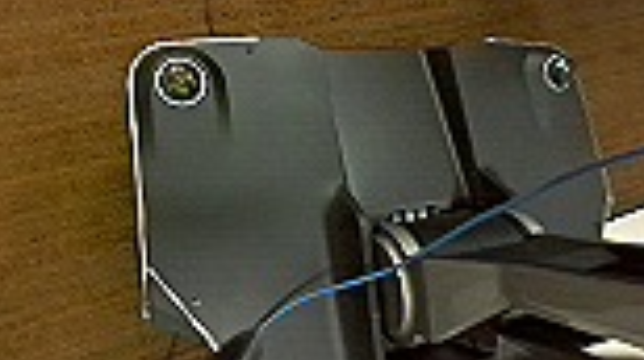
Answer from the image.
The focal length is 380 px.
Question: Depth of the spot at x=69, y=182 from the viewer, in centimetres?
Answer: roughly 63.0 centimetres

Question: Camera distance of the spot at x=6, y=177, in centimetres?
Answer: roughly 54.8 centimetres

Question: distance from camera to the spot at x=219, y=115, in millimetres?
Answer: roughly 419 millimetres

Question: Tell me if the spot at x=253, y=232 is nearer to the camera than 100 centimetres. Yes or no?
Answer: yes

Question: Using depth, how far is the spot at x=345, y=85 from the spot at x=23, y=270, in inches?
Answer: roughly 22.7 inches

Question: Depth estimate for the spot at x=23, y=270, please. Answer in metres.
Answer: roughly 0.591 metres

